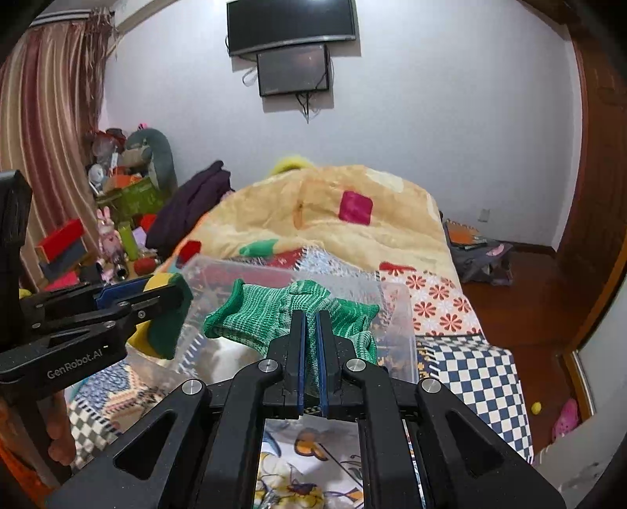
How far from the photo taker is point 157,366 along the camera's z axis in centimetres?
14.8

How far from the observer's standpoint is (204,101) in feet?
3.99

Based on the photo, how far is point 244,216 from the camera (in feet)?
2.21

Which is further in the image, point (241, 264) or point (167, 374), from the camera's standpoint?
point (241, 264)

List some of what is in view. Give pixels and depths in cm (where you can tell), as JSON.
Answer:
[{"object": "smaller screen", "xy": [294, 68], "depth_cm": 98.9}, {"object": "TV", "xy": [292, 23]}, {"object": "green knit glove", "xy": [285, 313]}]

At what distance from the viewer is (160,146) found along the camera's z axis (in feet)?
4.33

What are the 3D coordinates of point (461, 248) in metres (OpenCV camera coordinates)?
(0.818, -0.058, 1.092)

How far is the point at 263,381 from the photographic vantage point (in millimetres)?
70

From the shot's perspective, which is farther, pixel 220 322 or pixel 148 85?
pixel 148 85

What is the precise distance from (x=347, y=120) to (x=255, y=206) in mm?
891

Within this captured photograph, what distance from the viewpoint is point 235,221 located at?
675 mm

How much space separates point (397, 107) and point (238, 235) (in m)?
1.13

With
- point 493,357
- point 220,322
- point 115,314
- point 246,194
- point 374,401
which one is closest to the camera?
point 374,401

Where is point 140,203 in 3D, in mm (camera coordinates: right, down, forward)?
(-1089, -368, 1292)

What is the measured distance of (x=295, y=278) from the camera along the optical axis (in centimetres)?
26.3

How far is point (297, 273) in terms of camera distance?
267 mm

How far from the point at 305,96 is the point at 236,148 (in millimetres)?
544

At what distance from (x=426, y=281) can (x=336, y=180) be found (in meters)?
0.37
